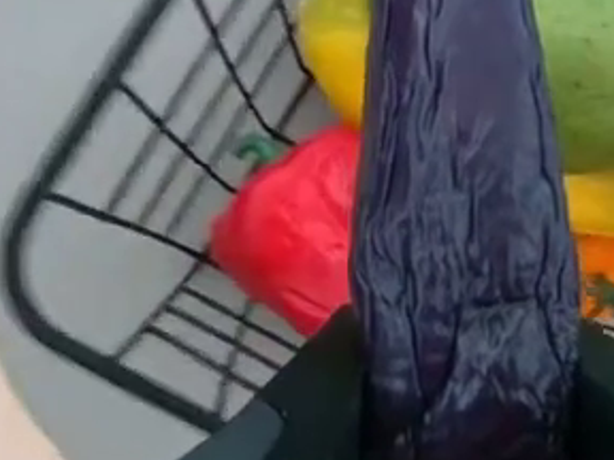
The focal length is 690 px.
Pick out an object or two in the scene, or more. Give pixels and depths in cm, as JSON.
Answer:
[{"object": "dark purple eggplant", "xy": [444, 118], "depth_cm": 7.9}]

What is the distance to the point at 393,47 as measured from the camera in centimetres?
8.3

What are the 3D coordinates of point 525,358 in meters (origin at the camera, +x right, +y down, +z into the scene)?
(0.024, 0.014, 0.075)

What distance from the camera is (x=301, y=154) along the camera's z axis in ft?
0.729

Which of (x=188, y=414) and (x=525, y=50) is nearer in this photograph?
(x=525, y=50)

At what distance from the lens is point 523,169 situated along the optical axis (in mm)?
77

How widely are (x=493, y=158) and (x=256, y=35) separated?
0.723ft

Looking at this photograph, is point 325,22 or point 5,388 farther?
point 5,388

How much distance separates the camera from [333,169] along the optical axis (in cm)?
21.4

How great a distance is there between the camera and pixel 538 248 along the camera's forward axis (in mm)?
76

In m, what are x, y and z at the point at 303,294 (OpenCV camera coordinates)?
(0.000, 0.020, 0.217)

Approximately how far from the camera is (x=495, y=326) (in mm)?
75

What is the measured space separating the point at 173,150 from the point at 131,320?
0.224 ft

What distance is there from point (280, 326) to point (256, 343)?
0.011 metres

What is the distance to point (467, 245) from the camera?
7.6 cm

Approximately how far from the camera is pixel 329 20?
0.743 ft

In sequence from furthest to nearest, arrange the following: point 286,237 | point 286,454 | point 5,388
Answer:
point 5,388
point 286,237
point 286,454

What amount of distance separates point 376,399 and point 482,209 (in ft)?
0.080
